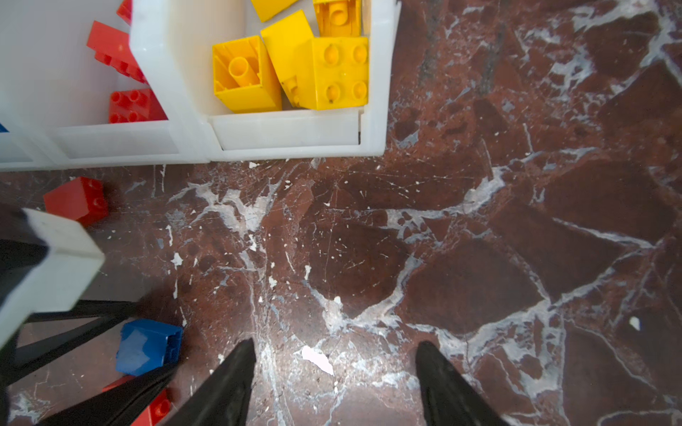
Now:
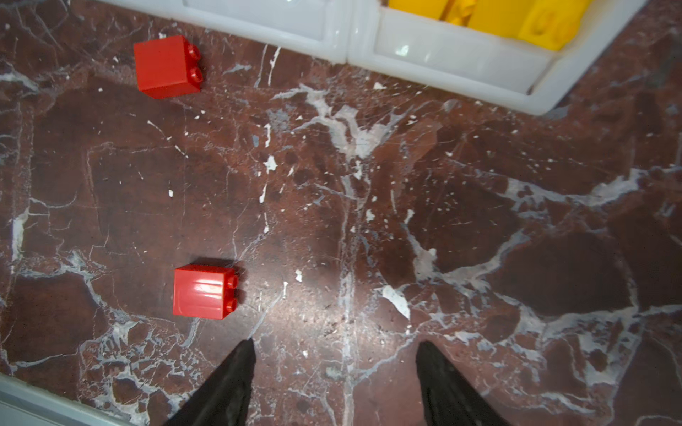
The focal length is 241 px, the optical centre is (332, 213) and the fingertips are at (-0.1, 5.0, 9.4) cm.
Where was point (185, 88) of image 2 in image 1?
[95, 215]
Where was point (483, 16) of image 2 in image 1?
[302, 94]
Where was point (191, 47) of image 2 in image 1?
[90, 181]
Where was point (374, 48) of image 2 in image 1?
[221, 147]
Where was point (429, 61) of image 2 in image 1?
[269, 143]
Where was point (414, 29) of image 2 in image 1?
[242, 125]
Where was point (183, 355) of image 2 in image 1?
out of view
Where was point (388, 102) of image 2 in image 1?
[264, 176]
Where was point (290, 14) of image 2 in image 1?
[147, 144]
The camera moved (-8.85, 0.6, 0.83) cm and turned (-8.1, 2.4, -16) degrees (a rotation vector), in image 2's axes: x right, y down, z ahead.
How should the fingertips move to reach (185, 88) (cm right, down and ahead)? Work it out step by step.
Match in image 1: (95, 215)
Lens distortion: small
Without the rotation = (95, 215) rotated by (8.1, -2.4, 16) degrees = (81, 108)
Disparity in x = 81 - 185 = -104 px
Pixels from centre = 81 - 332 = -251 px
Depth = (focal length * move right - pixels from centre * move ahead) / disparity = (241 * (-8.85) - (-251) * 0.83) / (-104) = (-2132.85 - (-208.33)) / (-104) = -1924.52 / (-104) = 18.5 cm
Right of the camera: about -11.3 cm
Down from the camera: about -9.0 cm
Offset = (right, down, depth) - fingertips = (-11.3, -9.0, 18.5) - (-0.1, 5.0, 9.4) = (-11.2, -14.0, 9.1) cm
Between the fingers? no
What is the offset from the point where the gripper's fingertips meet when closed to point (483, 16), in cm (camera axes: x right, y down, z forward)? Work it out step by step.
Match in image 1: (302, 94)
Lens distortion: small
Without the rotation = (302, 94) rotated by (8.1, -2.4, 16) degrees = (331, 42)
Disparity in x = 331 - 483 = -152 px
Pixels from centre = 331 - 332 = -1 px
Depth = (focal length * move right - pixels from centre * move ahead) / disparity = (241 * (-8.85) - (-1) * 0.83) / (-152) = (-2132.85 - (-0.83)) / (-152) = -2132.02 / (-152) = 14.0 cm
Right of the camera: about 8.8 cm
Down from the camera: about -10.8 cm
Offset = (right, down, depth) - fingertips = (8.8, -10.8, 14.0) - (-0.1, 5.0, 9.4) = (8.9, -15.8, 4.6) cm
Between the fingers? no
